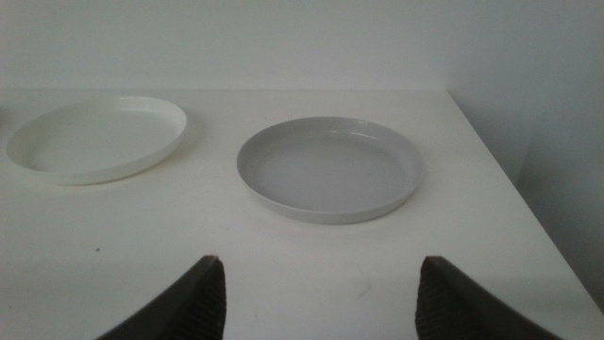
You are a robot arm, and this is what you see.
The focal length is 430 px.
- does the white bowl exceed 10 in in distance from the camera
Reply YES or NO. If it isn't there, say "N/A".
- YES
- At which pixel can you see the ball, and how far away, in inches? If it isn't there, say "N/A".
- N/A
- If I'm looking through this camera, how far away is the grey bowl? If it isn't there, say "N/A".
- 17.7 in
